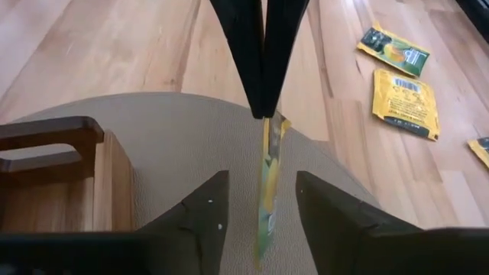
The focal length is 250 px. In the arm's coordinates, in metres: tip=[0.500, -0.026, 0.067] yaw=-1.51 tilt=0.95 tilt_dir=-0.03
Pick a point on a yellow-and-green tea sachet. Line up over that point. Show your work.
Yellow-and-green tea sachet: at (269, 176)
Spot straight below the gripper: (260, 192)
Gap right in the picture ~ 0.003 m
Gap up in the picture ~ 0.007 m
Picture right, in the arm's axes = (cos(yaw), sin(yaw)) = (cos(-1.51), sin(-1.51)) = (0.061, -0.998)
Picture up, in the arm's axes = (-sin(yaw), cos(yaw)) = (0.998, 0.061)
Move = gap right * picture right + gap up * picture up = 0.003 * (0.061, -0.998) + 0.007 * (0.998, 0.061) = (0.007, -0.003) m
Target = tip + move = (0.500, -0.026) + (0.007, -0.003) = (0.507, -0.029) m
Length of the move = sqrt(0.007**2 + (-0.003)**2) = 0.008 m
Lined up already (within 0.02 m)? 0.008 < 0.02, so yes
